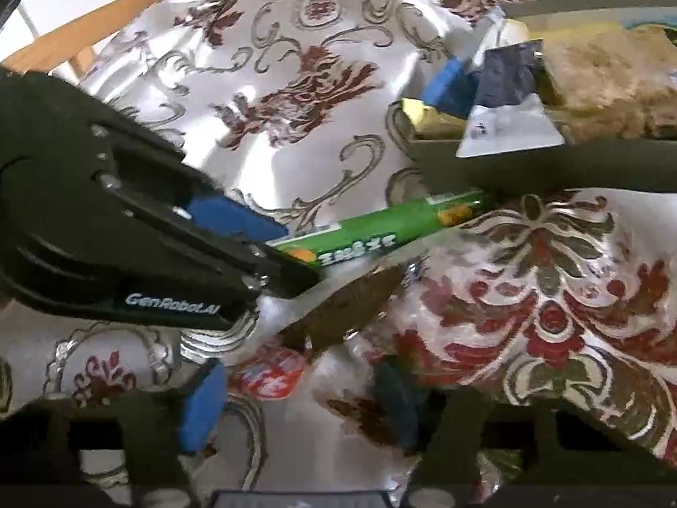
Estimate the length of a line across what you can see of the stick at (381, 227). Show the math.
True size ≈ 1.9 cm
Opposite edges: (377, 211), (389, 251)
Size in the image = √((389 - 377)² + (251 - 211)²) = 42 px
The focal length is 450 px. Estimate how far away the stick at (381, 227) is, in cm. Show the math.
Depth = focal length × true size / size in the image = 450 × 1.9 / 42 = 20.4 cm
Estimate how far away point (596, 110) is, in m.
0.147
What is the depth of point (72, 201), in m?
0.110
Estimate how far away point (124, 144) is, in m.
0.164
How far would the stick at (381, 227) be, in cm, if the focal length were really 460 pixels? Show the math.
Depth = focal length × true size / size in the image = 460 × 1.9 / 42 = 20.8 cm
